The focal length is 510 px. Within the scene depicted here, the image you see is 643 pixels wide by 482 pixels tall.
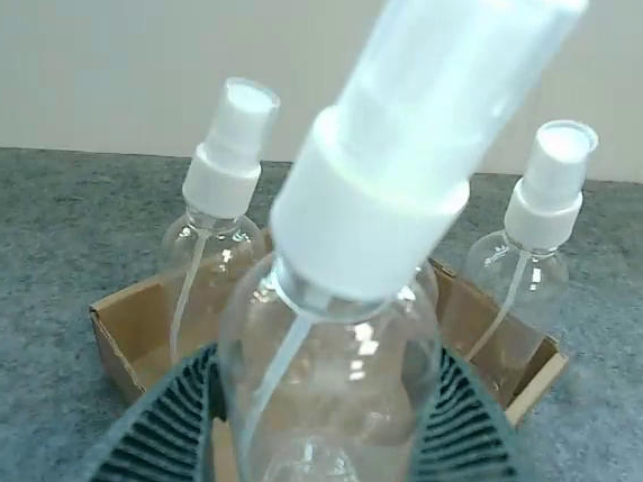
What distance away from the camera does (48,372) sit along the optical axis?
9.42 inches

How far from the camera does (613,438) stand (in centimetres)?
24.2

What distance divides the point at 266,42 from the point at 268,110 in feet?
0.755

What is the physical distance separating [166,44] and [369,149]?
342mm

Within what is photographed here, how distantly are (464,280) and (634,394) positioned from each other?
0.131m

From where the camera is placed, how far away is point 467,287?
212 millimetres

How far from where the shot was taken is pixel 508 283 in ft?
0.640

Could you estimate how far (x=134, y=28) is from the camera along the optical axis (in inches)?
13.81

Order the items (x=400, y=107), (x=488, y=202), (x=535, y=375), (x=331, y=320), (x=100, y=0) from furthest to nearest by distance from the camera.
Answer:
(x=488, y=202), (x=100, y=0), (x=535, y=375), (x=331, y=320), (x=400, y=107)

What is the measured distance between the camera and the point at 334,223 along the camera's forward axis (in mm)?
68

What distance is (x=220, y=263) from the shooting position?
183 mm

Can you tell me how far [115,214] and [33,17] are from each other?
0.143 meters

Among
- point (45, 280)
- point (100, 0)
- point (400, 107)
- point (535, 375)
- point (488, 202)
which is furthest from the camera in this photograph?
point (488, 202)

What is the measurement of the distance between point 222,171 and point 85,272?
0.570 feet

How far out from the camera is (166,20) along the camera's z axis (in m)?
0.349

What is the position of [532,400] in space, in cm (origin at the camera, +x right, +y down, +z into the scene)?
(8.6, 6.5, 20.6)

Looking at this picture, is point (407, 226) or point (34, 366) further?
point (34, 366)

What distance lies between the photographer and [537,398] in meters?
0.210

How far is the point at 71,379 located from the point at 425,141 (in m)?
0.234

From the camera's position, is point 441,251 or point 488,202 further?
point 488,202

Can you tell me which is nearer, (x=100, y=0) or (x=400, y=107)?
(x=400, y=107)

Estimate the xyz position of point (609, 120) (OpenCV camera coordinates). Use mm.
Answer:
(234, -98, 415)

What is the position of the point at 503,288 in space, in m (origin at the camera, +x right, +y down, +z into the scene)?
(0.071, 0.018, 0.197)
